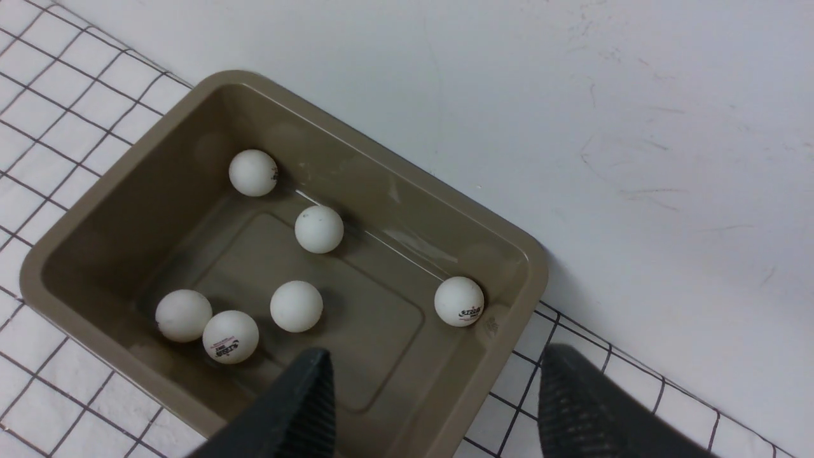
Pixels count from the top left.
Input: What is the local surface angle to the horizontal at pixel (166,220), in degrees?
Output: 80
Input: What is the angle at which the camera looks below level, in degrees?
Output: 64
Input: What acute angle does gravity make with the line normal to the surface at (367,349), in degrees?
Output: 1
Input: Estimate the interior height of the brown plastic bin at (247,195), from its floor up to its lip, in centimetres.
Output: 9.1
